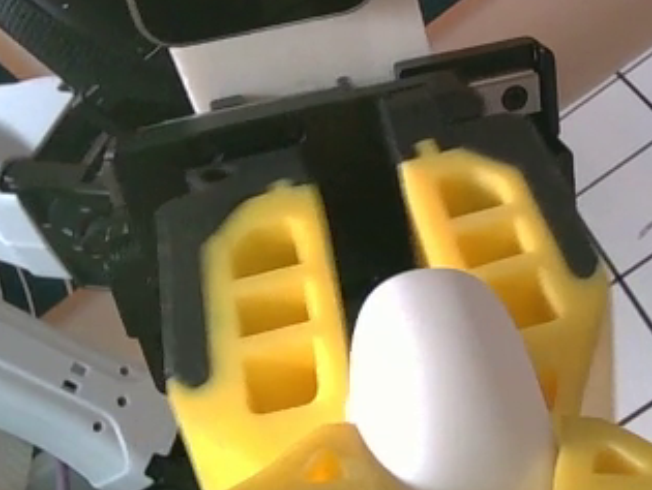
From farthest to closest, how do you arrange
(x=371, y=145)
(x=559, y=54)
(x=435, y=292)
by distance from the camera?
(x=559, y=54), (x=371, y=145), (x=435, y=292)

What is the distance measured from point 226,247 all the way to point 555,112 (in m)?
0.086

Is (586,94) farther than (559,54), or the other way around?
(559,54)

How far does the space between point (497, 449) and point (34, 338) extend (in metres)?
0.425

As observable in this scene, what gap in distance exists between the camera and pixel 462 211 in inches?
5.46

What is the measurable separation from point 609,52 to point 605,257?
24.8 cm

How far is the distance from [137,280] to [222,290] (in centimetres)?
5.0

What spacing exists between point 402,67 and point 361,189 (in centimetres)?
2.8

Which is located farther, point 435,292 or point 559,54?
point 559,54

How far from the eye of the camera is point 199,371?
0.398ft

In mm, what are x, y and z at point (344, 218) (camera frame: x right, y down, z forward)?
(4, -5, 162)

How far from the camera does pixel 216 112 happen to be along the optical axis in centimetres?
16.3

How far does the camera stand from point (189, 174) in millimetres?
158

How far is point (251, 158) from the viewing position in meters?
0.153

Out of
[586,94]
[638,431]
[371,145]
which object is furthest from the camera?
[586,94]

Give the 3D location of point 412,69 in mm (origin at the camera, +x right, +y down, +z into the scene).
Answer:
(18, -37, 167)

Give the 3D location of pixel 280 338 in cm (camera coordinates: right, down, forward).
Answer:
(-0.6, 1.3, 12.2)

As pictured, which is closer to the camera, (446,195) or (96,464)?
(446,195)

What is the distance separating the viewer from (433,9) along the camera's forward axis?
0.716 m

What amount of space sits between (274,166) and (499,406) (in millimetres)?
76

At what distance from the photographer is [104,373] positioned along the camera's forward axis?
1.593 feet

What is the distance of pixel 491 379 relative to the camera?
85mm

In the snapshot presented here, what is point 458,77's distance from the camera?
170 millimetres
